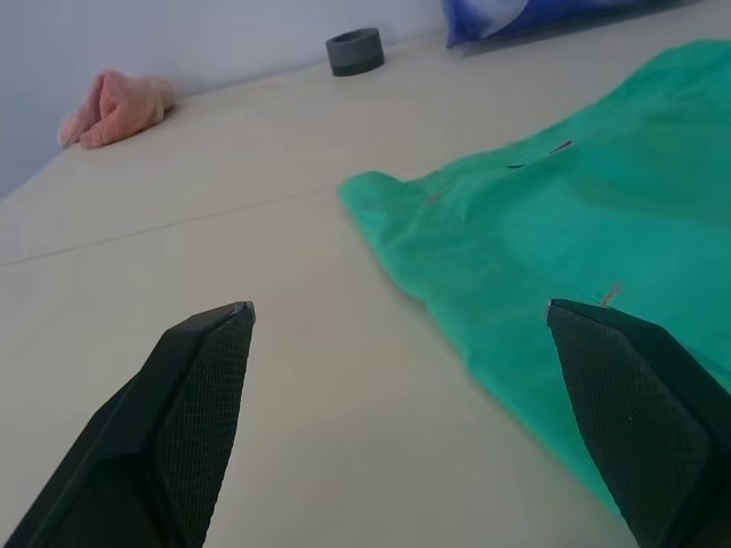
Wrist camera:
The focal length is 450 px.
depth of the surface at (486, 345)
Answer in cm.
15.3 centimetres
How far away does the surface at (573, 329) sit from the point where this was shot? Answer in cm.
8.9 centimetres
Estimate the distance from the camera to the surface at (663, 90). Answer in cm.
28.6 centimetres
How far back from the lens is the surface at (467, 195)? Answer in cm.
22.7 centimetres
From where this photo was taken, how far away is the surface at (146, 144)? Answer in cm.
48.8 centimetres
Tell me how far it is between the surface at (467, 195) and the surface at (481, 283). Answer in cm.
6.3 centimetres
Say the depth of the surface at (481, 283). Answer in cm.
18.2 centimetres
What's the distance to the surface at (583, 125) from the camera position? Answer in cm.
26.9 centimetres
